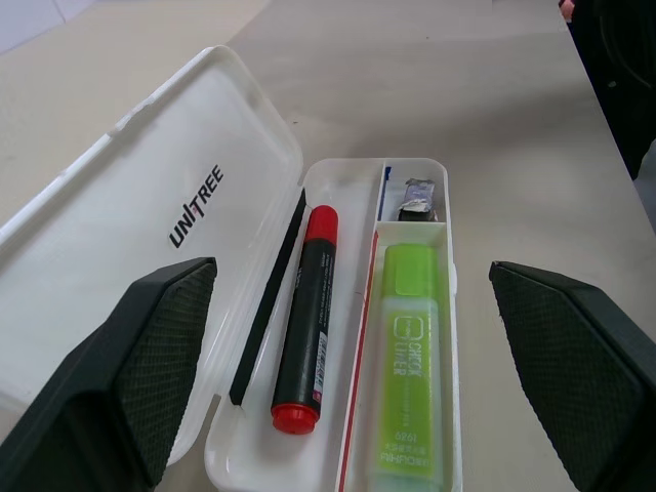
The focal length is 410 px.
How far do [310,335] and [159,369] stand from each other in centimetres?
10.7

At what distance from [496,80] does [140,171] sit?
32.6cm

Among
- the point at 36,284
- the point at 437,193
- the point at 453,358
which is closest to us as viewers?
the point at 36,284

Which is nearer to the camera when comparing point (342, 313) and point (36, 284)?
point (36, 284)

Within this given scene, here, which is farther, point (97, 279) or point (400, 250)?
point (400, 250)

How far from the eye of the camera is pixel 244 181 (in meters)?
0.197

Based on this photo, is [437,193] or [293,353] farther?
[437,193]

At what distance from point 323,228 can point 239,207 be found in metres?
0.050

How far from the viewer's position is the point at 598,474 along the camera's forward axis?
6.4 cm

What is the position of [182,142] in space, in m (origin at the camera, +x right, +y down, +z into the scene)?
(-0.060, -0.044, 0.171)

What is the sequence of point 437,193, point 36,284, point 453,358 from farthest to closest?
point 437,193 → point 453,358 → point 36,284

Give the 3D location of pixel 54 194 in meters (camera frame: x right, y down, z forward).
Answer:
(-0.081, -0.016, 0.121)

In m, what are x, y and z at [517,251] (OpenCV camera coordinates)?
(0.103, 0.003, 0.219)

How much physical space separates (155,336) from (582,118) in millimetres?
344

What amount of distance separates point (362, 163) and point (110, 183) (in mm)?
166

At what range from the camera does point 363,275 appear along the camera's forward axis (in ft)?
0.702

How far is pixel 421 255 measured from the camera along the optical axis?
0.662 ft

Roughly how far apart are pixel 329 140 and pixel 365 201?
0.271 ft

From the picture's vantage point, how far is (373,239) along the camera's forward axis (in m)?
0.216

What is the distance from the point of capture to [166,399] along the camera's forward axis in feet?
0.235

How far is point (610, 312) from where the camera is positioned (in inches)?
2.70

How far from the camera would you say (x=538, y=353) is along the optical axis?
81 millimetres

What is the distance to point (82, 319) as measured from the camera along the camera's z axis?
122 millimetres
